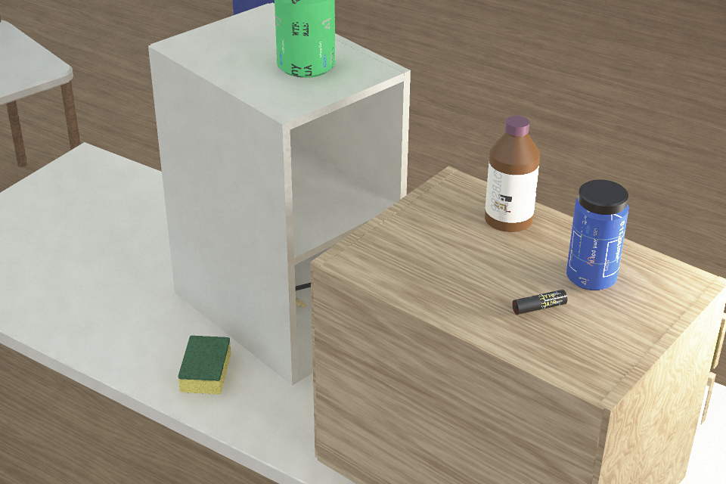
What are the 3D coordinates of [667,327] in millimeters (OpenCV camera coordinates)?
(360, 101, 1402)

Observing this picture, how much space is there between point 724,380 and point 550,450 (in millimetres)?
1522

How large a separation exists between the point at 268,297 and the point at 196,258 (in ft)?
0.619

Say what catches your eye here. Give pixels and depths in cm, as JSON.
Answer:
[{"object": "bottle", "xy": [512, 178], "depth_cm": 151.4}, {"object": "battery", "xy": [539, 302], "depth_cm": 141.5}]

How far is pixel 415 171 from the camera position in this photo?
3.504 meters

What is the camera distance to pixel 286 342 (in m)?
1.787

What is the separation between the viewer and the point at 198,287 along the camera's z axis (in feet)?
6.362

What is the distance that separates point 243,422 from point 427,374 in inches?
16.34

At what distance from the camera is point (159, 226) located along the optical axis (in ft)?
7.145

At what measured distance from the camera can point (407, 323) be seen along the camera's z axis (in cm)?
143.1

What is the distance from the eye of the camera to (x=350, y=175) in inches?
74.03

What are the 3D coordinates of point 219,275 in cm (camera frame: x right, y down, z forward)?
(-22.6, 5.3, 186.6)

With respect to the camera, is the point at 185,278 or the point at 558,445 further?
the point at 185,278

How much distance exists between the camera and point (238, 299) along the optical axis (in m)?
1.849

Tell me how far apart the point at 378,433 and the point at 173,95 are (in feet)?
1.924

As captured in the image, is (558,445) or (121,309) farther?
(121,309)

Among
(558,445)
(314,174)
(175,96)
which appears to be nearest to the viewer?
(558,445)

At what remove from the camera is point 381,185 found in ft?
6.006
